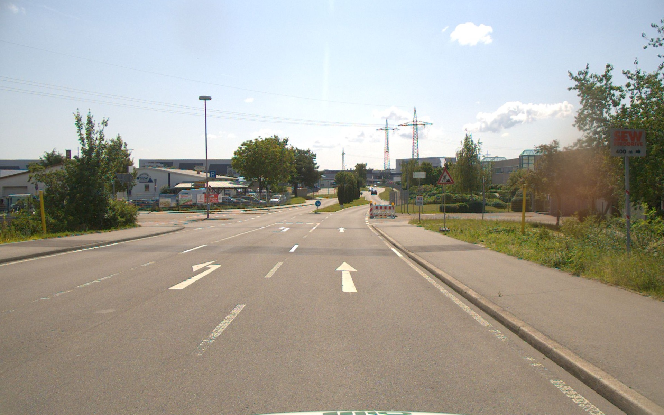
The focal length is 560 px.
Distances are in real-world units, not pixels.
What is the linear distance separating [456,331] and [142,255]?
1186 centimetres

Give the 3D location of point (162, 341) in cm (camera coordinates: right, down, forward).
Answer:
(-195, 145, 620)

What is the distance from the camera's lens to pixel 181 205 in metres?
66.1

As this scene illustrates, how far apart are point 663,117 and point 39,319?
1610 centimetres

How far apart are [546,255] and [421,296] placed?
4.95 metres

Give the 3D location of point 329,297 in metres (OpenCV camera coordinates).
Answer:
(-0.13, 1.48, 9.23)

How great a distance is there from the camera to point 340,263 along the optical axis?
1437 centimetres

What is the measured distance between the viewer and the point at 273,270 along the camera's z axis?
42.0 ft

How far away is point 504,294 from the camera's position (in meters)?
8.93

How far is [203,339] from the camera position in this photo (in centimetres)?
630

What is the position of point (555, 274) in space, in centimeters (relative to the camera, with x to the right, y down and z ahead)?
(427, 130, 1096)

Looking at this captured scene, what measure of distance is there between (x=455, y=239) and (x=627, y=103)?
7608 millimetres

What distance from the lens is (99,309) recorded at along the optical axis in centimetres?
805

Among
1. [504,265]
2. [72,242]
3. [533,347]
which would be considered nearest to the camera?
[533,347]

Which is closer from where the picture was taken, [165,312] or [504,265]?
[165,312]

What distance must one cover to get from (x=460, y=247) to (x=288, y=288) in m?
9.00

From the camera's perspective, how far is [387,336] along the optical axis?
258 inches

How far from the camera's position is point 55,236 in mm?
21475

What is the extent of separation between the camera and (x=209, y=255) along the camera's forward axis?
16288 millimetres

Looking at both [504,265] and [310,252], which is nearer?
[504,265]

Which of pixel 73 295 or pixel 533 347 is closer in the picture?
pixel 533 347

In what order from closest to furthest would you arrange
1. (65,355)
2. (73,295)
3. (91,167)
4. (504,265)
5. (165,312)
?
(65,355)
(165,312)
(73,295)
(504,265)
(91,167)

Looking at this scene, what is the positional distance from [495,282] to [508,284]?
1.29 ft
